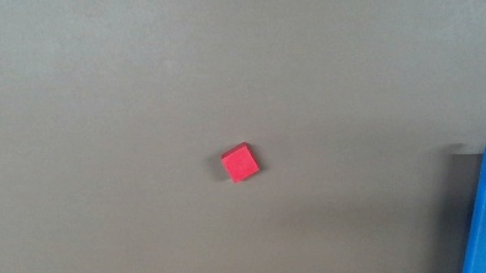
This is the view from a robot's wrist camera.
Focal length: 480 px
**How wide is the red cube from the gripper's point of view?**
Approximately 3.5 centimeters.

